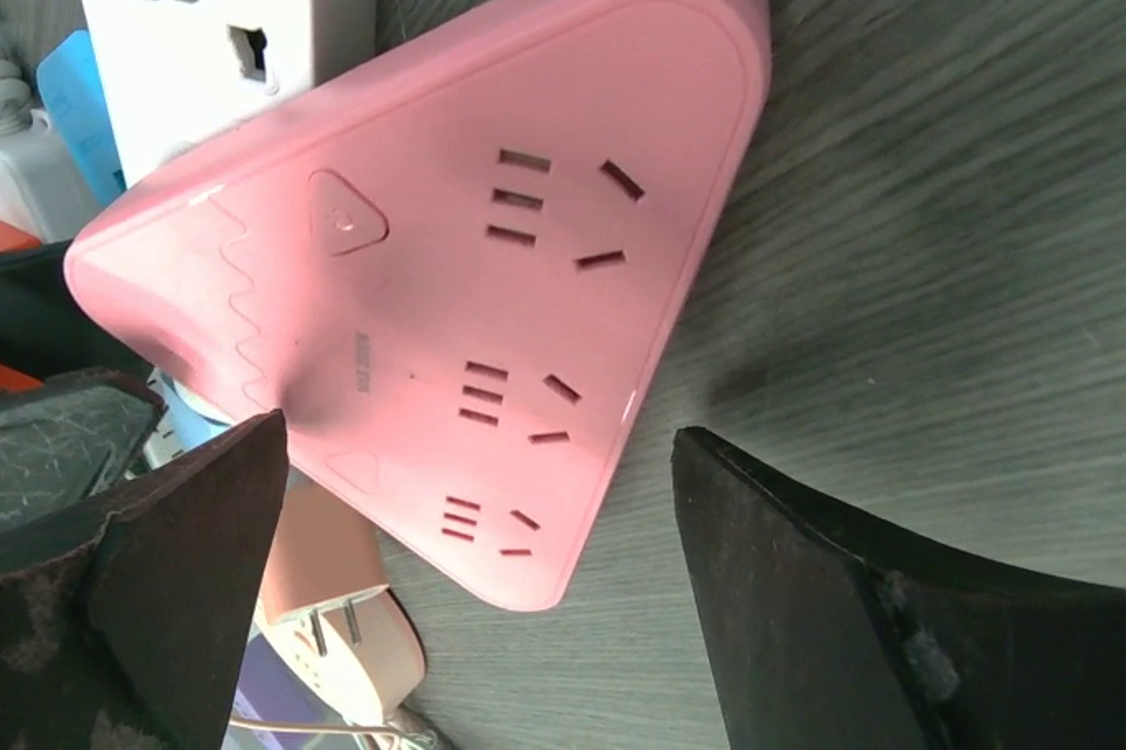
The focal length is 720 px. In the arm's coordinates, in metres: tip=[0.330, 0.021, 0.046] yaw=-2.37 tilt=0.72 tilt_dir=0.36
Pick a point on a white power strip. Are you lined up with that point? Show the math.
White power strip: pixel (223, 33)
Going straight down, the gripper lands at: (477, 437)
Offset right in the image ~ -0.060 m
Offset up in the image ~ 0.072 m
Image right, in the arm's axes = (cos(yaw), sin(yaw)) = (cos(-2.37), sin(-2.37)) = (-0.717, -0.697)
Image up, in the arm's axes = (-sin(yaw), cos(yaw)) = (0.697, -0.717)
Move = offset right * image right + offset up * image up = -0.060 * (-0.717, -0.697) + 0.072 * (0.697, -0.717) = (0.093, -0.010) m
Goal = tip + move = (0.330, 0.021) + (0.093, -0.010) = (0.423, 0.011) m
Distance to move = sqrt(0.093**2 + (-0.010)**2) = 0.094 m
Lined up (within 0.02 m)? 0.094 >= 0.02, so no
